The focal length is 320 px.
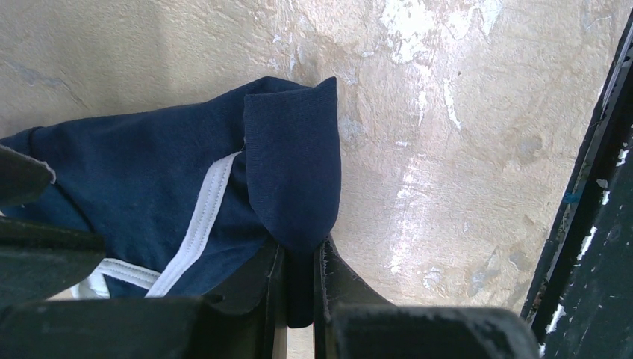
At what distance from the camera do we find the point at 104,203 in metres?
0.139

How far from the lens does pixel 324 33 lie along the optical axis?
126 mm

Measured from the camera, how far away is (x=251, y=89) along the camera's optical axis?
0.124 meters

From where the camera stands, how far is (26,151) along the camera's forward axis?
0.131 m

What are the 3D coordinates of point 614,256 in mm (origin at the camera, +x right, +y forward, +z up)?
(145, 157, -37)

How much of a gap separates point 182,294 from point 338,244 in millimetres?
78

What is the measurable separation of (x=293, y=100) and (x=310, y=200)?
35 mm

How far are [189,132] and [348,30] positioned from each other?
2.91 inches

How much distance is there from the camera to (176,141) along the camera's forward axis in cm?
12.7

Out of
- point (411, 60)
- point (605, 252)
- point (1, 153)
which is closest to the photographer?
point (1, 153)

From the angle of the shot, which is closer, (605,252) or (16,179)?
(16,179)

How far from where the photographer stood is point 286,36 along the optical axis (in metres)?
0.126

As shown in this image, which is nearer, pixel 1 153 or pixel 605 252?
pixel 1 153

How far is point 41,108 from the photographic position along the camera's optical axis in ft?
0.439

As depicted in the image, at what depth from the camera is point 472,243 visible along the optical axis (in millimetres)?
158

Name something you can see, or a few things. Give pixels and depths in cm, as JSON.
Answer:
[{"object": "underwear", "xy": [186, 179], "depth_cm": 13.3}]

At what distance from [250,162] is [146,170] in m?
0.050

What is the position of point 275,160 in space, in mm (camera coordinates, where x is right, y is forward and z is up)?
(-16, 111, 7)
